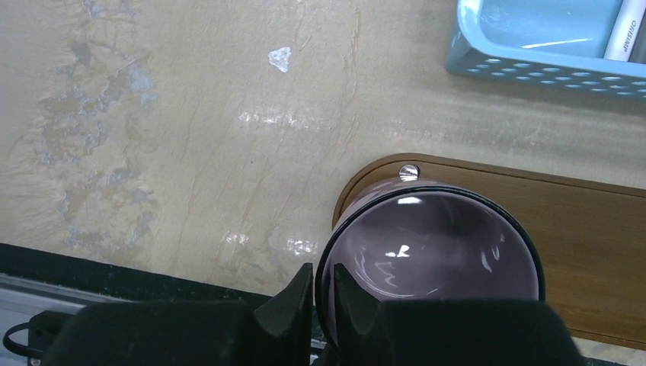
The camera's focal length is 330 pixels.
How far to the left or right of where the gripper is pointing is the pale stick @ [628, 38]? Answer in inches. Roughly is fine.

Right 7in

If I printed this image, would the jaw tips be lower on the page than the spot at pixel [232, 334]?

No

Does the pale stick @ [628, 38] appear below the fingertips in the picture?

No

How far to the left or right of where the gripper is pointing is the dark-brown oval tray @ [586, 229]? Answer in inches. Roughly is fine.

Right 6in

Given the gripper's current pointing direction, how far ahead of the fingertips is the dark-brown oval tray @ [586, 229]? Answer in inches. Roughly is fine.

2in

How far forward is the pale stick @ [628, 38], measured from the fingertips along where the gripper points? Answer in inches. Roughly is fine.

5in

